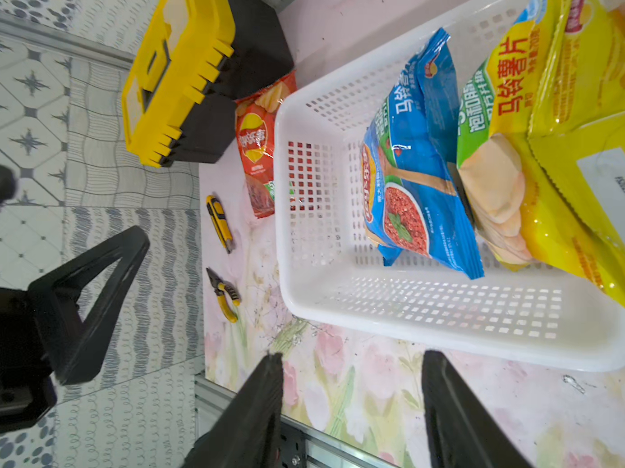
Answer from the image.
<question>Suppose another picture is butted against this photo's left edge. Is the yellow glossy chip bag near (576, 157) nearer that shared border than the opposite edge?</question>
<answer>No.</answer>
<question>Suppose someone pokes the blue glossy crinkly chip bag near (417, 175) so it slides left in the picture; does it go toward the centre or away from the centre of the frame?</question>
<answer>Toward the centre.</answer>
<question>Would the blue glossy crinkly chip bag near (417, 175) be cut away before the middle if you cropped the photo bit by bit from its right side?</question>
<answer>Yes.</answer>
